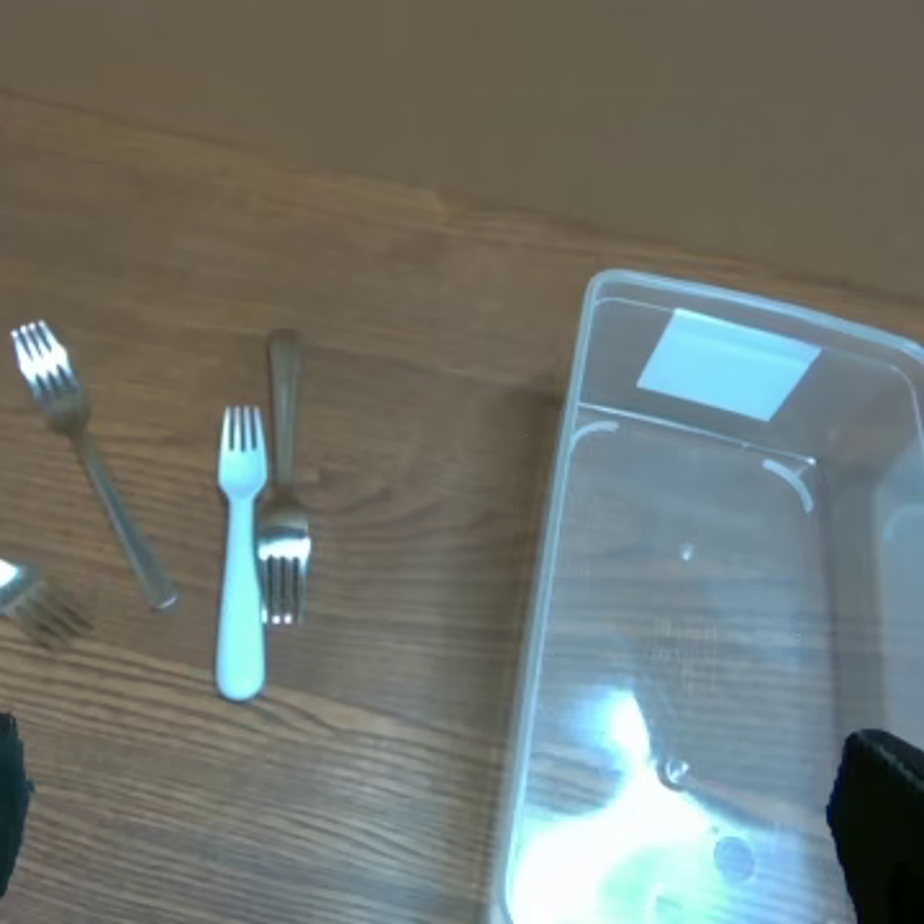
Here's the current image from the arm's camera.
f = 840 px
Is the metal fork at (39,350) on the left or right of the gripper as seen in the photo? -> left
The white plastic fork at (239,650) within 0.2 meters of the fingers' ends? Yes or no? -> no
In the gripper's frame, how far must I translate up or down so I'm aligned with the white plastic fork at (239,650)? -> 0.178 meters down
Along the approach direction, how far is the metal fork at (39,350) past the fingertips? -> 0.372 meters
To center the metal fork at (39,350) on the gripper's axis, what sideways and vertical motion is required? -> 0.220 meters left, 0.074 meters down
